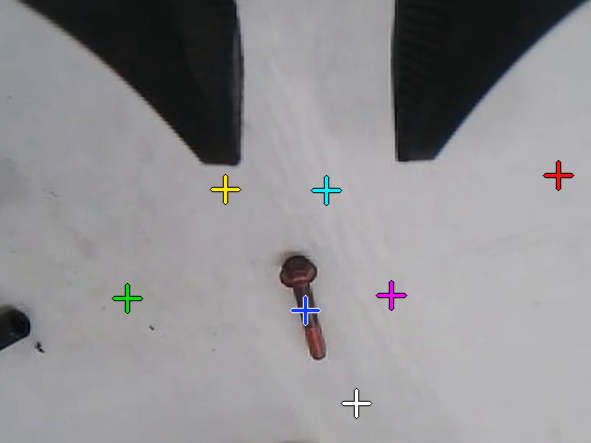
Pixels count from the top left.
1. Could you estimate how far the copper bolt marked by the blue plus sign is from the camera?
40.4 centimetres
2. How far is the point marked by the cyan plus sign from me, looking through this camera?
37.1 centimetres
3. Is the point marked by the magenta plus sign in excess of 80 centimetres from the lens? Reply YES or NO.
NO
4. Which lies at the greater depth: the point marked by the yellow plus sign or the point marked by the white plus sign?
the point marked by the white plus sign
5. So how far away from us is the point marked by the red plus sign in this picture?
34.9 centimetres
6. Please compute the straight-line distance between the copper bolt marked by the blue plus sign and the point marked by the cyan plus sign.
7.3 centimetres
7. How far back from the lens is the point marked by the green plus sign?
43.0 centimetres
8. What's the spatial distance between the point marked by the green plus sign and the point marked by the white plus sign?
15.3 centimetres
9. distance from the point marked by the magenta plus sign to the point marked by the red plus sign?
10.8 centimetres
